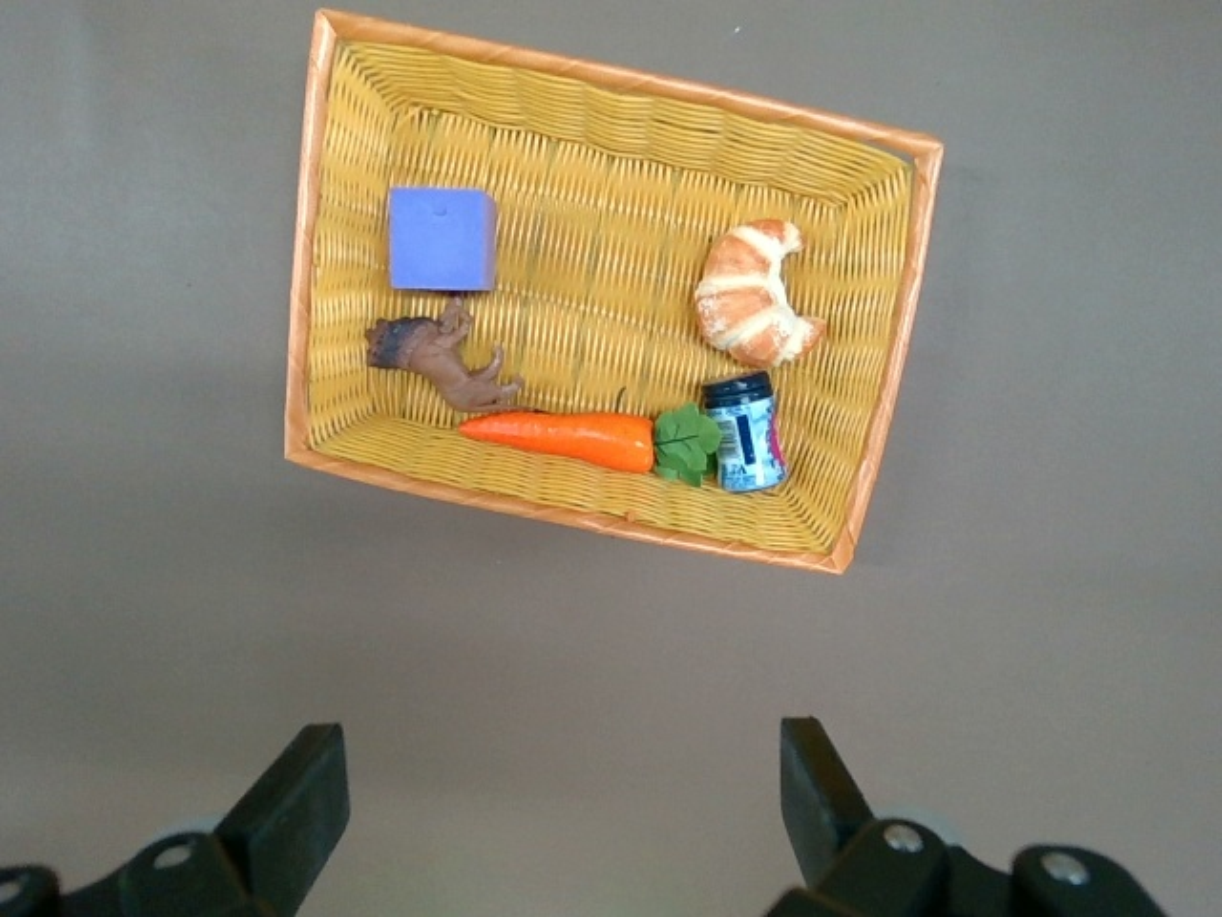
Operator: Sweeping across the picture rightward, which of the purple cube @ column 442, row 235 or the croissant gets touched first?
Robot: the purple cube
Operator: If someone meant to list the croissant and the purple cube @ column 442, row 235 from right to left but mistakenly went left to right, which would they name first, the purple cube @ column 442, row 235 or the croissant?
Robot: the purple cube
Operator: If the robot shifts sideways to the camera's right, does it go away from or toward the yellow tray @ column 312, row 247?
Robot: away from
